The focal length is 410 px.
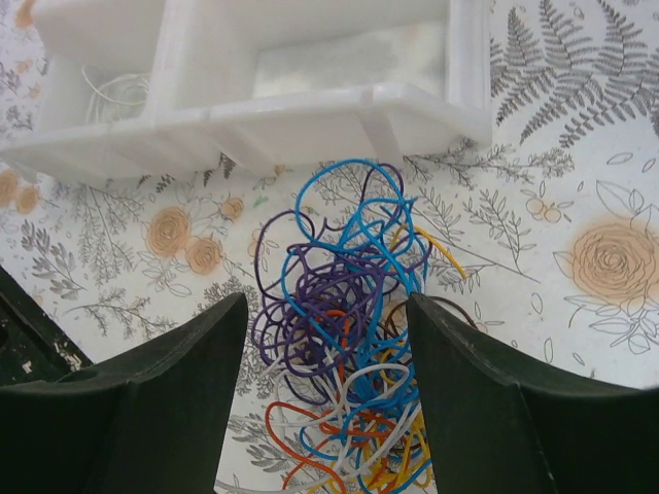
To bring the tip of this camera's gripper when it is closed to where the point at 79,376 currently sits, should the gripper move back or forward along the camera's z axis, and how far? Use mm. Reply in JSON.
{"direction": "back", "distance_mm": 74}

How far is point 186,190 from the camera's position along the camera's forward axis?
0.311m

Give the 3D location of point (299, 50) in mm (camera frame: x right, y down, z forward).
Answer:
(-23, -151, 303)

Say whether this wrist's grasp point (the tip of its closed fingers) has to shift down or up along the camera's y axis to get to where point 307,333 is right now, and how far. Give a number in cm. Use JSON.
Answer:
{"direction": "down", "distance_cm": 2.6}

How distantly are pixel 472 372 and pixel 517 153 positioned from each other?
191 millimetres

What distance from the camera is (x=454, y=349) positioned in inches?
3.69

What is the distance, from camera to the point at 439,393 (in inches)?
4.19

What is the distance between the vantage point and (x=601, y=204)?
21.4 cm

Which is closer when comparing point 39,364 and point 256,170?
point 256,170

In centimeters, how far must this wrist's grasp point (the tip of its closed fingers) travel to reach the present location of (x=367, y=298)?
6.9

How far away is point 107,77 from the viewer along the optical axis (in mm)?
357

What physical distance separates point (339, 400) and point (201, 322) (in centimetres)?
13.2

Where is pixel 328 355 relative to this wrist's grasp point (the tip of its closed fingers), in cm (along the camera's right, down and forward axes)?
(0.1, 3.7, 6.9)

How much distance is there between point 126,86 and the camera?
0.357 m

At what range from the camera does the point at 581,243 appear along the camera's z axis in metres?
0.213

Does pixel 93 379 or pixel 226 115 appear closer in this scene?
pixel 93 379

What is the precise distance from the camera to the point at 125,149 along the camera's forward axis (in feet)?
0.820

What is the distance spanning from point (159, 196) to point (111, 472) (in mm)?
287

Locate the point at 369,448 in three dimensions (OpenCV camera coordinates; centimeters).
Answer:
(2.1, 10.6, 21.7)

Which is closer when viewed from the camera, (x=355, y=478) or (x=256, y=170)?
(x=355, y=478)

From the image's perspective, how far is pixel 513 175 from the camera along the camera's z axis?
0.233 m

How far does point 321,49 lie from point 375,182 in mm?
116

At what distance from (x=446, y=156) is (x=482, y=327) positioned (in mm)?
105

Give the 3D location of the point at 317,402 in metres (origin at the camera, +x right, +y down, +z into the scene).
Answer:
(-0.007, 0.088, 0.235)

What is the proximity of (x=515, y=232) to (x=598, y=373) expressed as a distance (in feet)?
0.267

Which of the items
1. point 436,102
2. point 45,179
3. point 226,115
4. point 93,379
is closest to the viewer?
point 93,379

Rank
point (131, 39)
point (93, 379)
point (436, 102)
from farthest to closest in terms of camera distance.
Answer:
1. point (131, 39)
2. point (436, 102)
3. point (93, 379)
